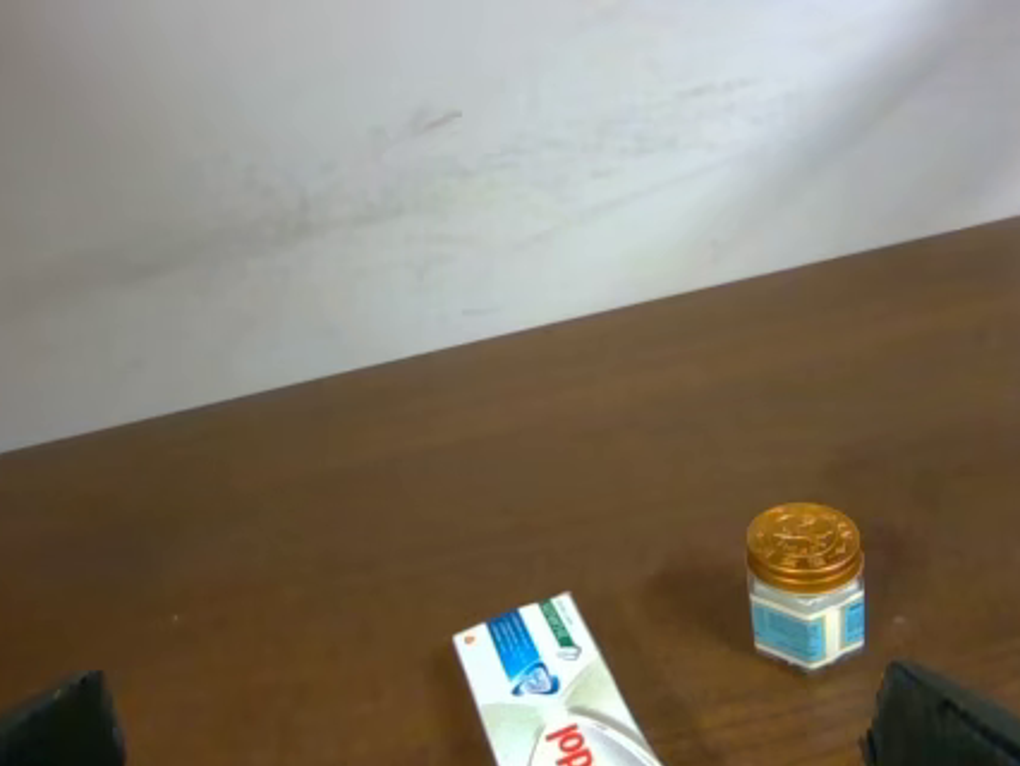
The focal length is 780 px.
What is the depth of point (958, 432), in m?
0.391
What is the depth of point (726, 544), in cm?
36.3
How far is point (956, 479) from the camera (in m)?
0.362
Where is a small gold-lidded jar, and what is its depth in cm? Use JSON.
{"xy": [800, 537], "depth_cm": 27.8}
